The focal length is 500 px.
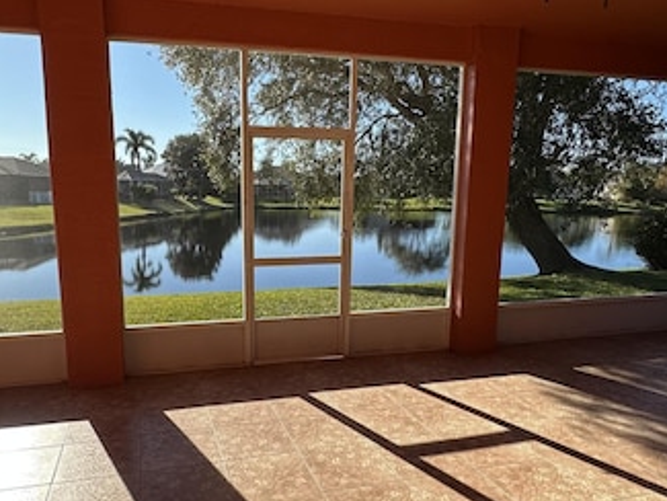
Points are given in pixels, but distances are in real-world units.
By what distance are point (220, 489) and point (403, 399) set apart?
5.26ft

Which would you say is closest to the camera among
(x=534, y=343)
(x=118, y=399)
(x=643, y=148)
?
(x=118, y=399)

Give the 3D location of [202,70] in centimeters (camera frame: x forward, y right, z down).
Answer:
(445, -119, -156)

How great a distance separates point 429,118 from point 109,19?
131 inches

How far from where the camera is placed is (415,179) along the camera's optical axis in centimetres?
553

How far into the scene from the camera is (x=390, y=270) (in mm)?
4951

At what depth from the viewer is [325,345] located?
4386 millimetres

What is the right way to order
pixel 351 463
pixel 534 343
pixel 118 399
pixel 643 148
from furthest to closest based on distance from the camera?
pixel 643 148 → pixel 534 343 → pixel 118 399 → pixel 351 463

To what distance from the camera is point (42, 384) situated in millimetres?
3502

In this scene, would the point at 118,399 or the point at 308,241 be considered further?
the point at 308,241

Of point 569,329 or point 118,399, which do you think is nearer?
point 118,399

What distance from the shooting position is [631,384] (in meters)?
3.92

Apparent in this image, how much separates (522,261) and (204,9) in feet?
12.5

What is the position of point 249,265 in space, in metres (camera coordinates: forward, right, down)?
(4.14, -0.74, 0.15)

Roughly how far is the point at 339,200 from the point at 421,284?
1.57 meters

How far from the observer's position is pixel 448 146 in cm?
557

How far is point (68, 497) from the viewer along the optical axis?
7.04 feet

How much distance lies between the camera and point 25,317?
375cm

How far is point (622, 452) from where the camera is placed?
9.33 feet

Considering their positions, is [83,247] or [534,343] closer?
[83,247]

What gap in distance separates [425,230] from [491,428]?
236 cm

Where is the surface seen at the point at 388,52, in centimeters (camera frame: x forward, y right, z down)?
(427, 42, -159)

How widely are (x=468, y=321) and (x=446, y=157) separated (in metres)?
1.86
